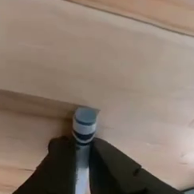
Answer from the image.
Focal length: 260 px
For this image, determine the depth of pixel (31, 160).
10.3 cm
Give the range difference of pixel (49, 133) relative to pixel (85, 34).
2.3 cm
What's the camera's distance to the grey crayon at pixel (82, 135)?
9.3 cm
How far is pixel (188, 18) from where the picture was taken?
7.3 cm
What's the z-distance of pixel (6, 0) from the camera?
6.2 cm
